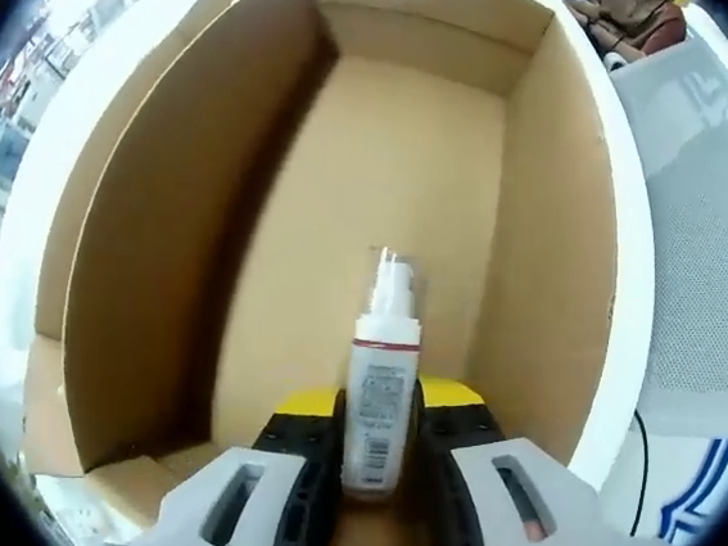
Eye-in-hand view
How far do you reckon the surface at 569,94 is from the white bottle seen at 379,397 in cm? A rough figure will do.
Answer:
15cm.
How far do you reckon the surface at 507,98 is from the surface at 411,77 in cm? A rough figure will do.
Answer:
7cm.
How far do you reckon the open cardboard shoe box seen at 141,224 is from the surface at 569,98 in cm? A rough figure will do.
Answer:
18cm.
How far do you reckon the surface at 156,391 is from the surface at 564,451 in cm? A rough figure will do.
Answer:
16cm.
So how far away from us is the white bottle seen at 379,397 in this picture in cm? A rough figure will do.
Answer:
10cm.
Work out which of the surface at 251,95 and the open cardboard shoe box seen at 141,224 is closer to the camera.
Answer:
The open cardboard shoe box seen at 141,224.
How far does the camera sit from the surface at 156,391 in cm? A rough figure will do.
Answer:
10cm.
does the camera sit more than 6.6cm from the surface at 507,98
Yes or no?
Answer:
Yes.
